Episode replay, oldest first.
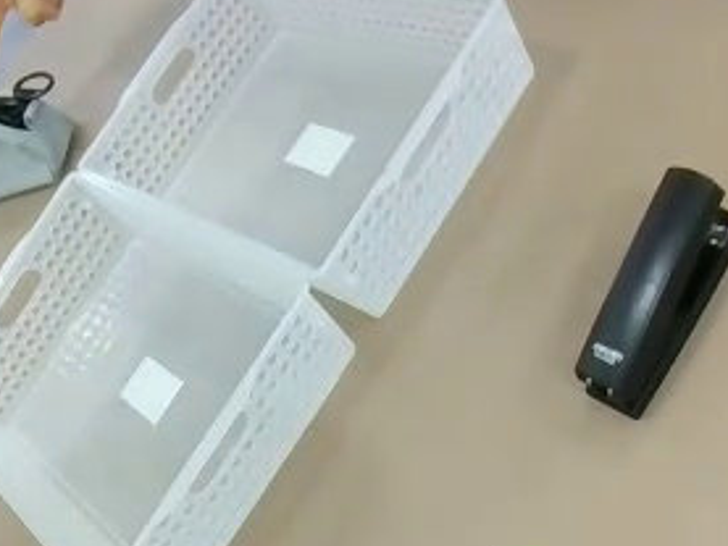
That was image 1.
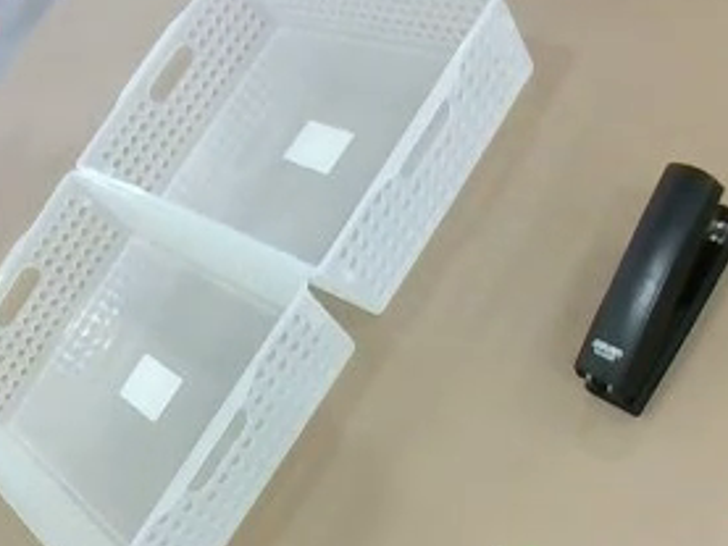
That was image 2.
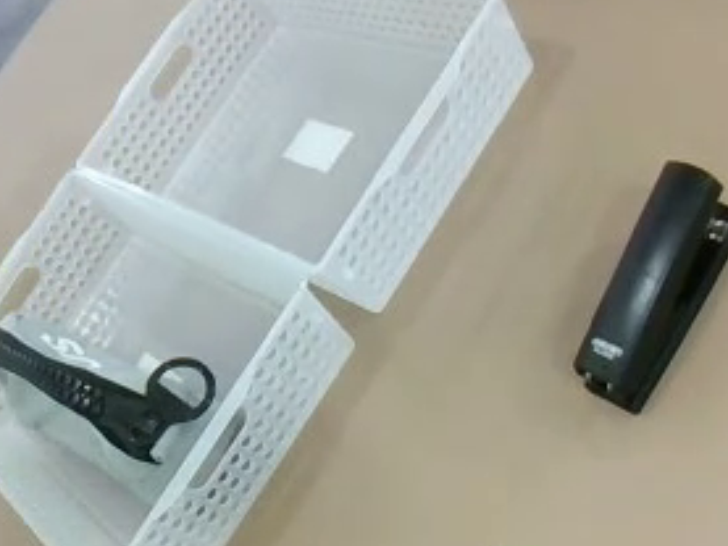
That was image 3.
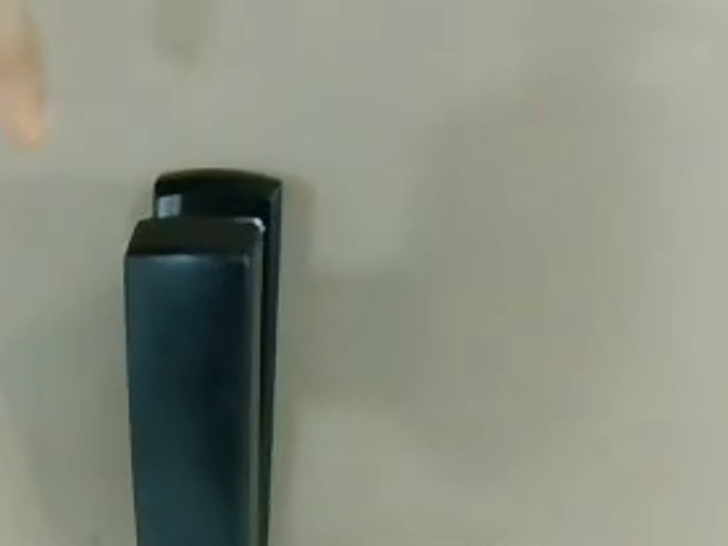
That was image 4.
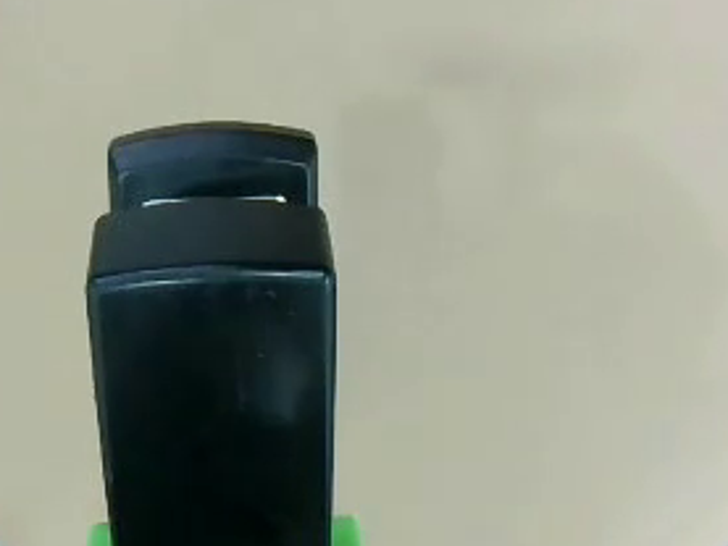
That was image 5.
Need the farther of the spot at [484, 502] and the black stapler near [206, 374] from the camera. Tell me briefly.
The spot at [484, 502] is deeper.
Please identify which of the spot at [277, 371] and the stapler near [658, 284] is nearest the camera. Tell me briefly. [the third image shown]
It looks like the stapler near [658, 284] is nearer.
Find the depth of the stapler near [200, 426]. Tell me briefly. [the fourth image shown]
About 20.6 centimetres.
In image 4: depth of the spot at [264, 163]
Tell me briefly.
It's about 24.2 centimetres away.
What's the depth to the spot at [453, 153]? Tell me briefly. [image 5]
About 40.5 centimetres from the camera.
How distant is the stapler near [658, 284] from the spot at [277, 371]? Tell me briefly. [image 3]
~21.0 centimetres
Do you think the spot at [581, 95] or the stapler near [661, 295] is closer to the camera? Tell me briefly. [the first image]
The nearer one is the stapler near [661, 295].
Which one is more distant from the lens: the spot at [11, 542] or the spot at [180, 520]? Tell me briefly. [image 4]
The spot at [11, 542] is farther.
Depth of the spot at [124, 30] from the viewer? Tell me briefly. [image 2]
Close to 93.1 centimetres.
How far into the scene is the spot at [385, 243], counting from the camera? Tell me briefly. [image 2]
It's roughly 55.0 centimetres from the lens.
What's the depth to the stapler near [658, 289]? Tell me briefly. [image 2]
I'd estimate 44.2 centimetres.
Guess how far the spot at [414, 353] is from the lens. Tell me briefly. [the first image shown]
It's 55.0 centimetres away.
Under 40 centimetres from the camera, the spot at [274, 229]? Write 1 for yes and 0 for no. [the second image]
0
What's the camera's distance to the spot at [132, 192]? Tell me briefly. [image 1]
The spot at [132, 192] sits about 64.5 centimetres away.
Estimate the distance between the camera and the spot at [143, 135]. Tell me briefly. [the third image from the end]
Depth: 72.9 centimetres.
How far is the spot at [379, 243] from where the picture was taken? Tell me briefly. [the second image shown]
Approximately 54.7 centimetres.
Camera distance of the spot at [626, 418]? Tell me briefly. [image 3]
46.1 centimetres, roughly.
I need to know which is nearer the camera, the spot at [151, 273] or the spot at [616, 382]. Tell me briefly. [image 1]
The spot at [616, 382] is nearer.
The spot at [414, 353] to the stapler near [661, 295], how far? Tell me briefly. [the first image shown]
That's roughly 16.0 centimetres.
